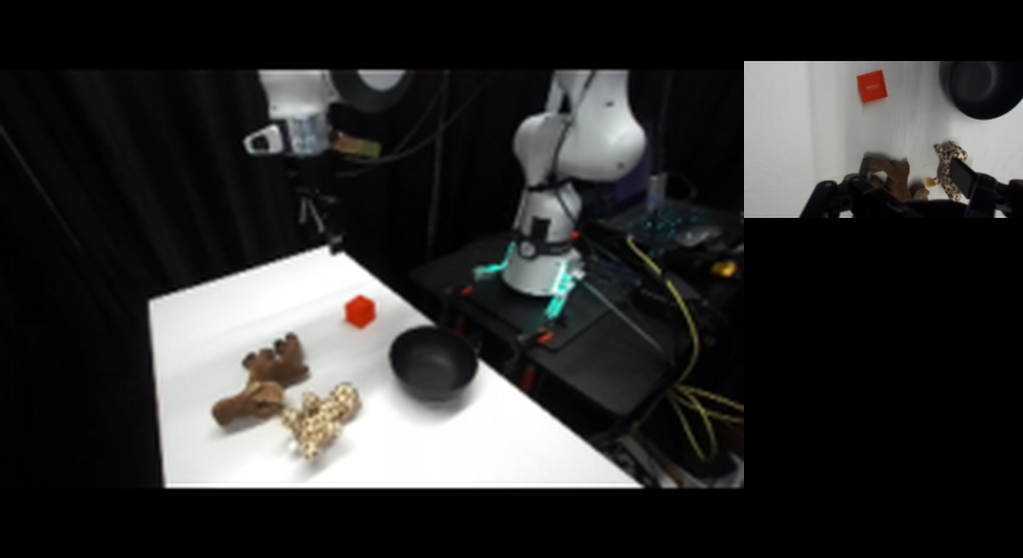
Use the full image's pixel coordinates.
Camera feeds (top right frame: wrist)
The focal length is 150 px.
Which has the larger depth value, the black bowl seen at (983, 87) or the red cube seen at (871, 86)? The black bowl.
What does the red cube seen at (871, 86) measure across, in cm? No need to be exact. 6cm.
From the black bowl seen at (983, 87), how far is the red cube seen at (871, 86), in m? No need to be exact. 0.28m.
